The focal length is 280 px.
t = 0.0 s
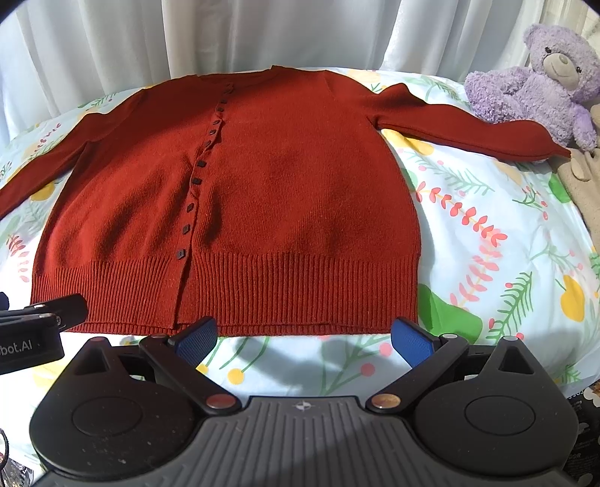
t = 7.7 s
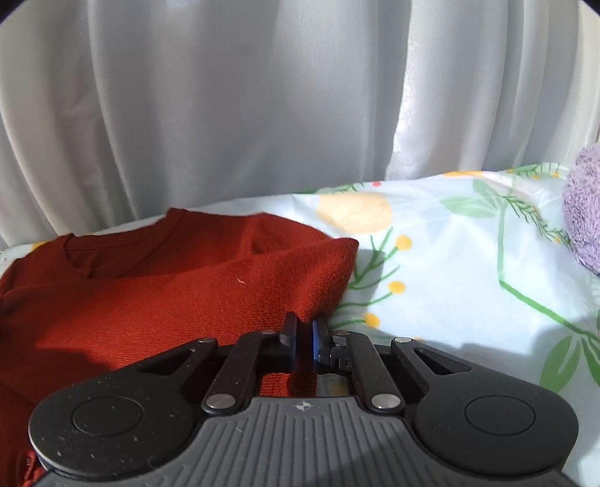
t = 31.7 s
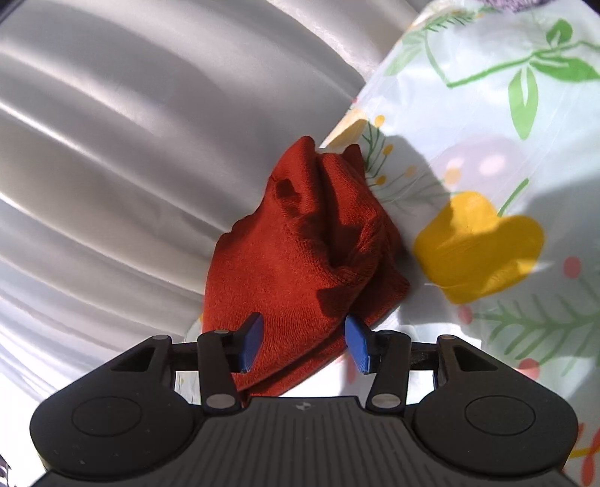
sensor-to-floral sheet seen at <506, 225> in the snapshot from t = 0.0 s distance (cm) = 26.0
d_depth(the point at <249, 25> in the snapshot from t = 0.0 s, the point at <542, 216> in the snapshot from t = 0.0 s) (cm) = 14.0
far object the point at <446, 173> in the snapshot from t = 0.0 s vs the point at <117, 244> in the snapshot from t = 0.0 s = point at <446, 173> in the snapshot from t = 0.0 s
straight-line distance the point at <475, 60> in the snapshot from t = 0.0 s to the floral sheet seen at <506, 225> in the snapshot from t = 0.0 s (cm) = 51.9
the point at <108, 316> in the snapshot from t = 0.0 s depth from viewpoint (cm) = 18.3
